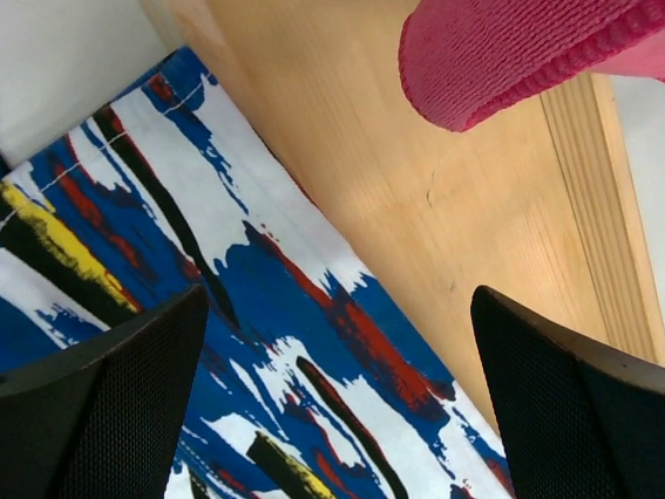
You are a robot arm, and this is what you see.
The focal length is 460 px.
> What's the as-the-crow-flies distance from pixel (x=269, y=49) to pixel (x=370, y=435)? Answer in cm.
23.3
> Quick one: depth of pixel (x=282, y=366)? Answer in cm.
26.8
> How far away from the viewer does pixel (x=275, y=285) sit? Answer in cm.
24.1
